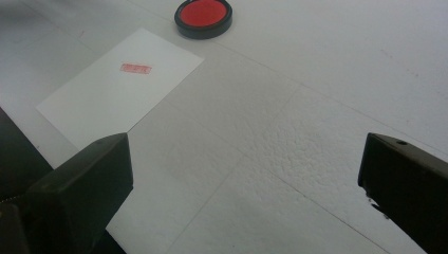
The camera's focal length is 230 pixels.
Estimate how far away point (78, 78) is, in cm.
24.6
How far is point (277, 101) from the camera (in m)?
0.21
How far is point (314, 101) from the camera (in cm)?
20.8
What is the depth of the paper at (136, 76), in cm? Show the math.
Real span: about 14.5 cm
Edges: (62, 133), (177, 46)
Apparent span = sqrt((177 - 62)^2 + (133 - 46)^2) = 144 px
Distance from the camera = focal length * real span / apparent span = 230 * 14.5 / 144 = 23.2 cm
